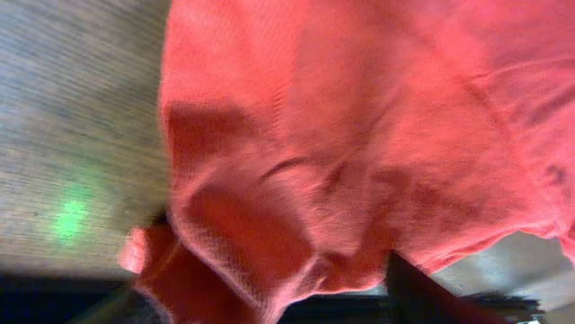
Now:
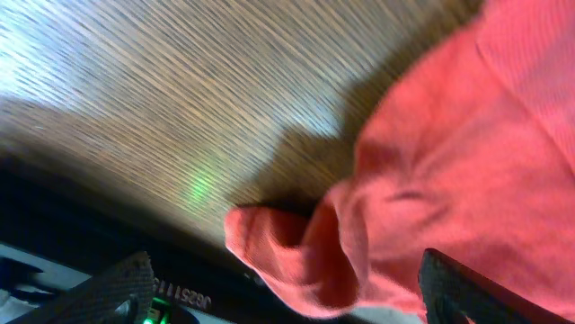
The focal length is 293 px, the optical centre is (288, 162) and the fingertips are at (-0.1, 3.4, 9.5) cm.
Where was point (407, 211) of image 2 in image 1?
[294, 182]
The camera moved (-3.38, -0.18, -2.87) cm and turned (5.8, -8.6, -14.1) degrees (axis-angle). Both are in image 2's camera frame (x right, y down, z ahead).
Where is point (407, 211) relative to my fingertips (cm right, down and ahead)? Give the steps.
Same point in image 1: (294, 182)
Lens distortion: small
With the camera's turn undone = (294, 182) rotated by (-5.8, 8.6, 14.1) degrees = (329, 219)
Parallax in x = 329 - 407 = -78 px
Pixels from centre = 329 - 288 = 41 px
Depth = (focal length · move right - pixels from centre · move ahead) / parallax = (293 · (-3.38) - 41 · (-2.87)) / (-78) = (-990.34 - (-117.67)) / (-78) = -872.67 / (-78) = 11.2 cm
Right of the camera = (x - centre x) · depth / focal length = (407 - 288) · 11.2 / 293 = 4.5 cm
Down from the camera = (y - centre y) · depth / focal length = (211 - 162) · 11.2 / 293 = 1.9 cm
From the fingertips = (right, down, depth) - fingertips = (4.5, 1.9, 11.2) - (-0.1, 3.4, 9.5) = (4.6, -1.5, 1.7) cm
Is that point where the fingertips would close? no
